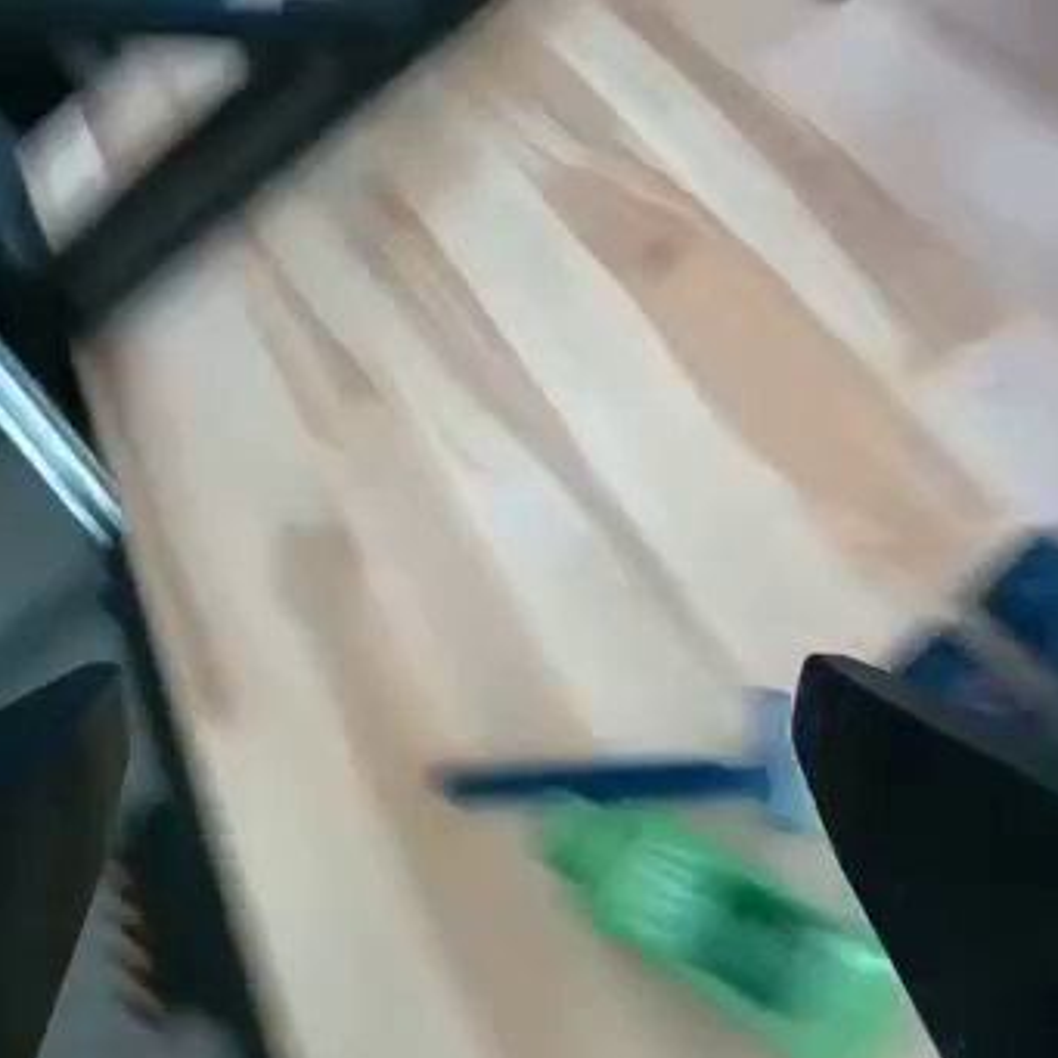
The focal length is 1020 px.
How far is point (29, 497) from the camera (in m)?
0.505
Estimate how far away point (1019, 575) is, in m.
0.247
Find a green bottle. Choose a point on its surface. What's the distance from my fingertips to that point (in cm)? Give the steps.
Where the fingertips would meet: pixel (489, 717), depth ≈ 10.9 cm
Green bottle: pixel (798, 972), depth ≈ 24.0 cm
Forward = object depth − fingertip depth = 24.0 − 10.9 = 13.1 cm
Right of the fingertips ≈ 8.7 cm
Down from the fingertips ≈ 8.4 cm
Distance = √(forward² + right² + down²) = √(13.1² + 8.7² + 8.4²) = 17.8 cm
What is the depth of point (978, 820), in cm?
7.9
